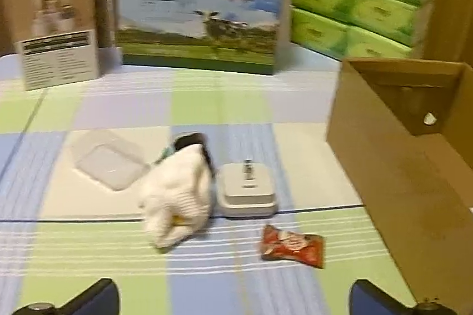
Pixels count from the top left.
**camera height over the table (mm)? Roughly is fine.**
335 millimetres

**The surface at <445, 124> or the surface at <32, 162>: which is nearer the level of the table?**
The surface at <32, 162>

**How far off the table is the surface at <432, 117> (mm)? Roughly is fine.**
37 millimetres

